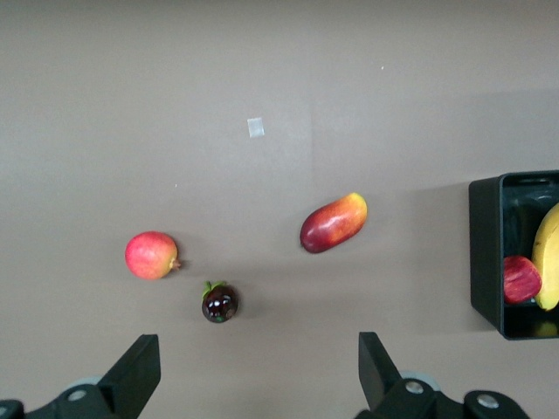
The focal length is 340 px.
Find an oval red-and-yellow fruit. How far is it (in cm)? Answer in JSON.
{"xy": [336, 222], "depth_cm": 51.5}
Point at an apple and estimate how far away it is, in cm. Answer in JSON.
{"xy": [521, 275], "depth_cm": 51.8}
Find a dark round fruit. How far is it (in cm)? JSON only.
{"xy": [220, 303], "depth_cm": 53.3}
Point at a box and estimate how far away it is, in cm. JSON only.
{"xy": [509, 204], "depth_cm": 56.3}
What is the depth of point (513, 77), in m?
0.545
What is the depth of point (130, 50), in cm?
55.4
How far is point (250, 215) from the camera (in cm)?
57.3
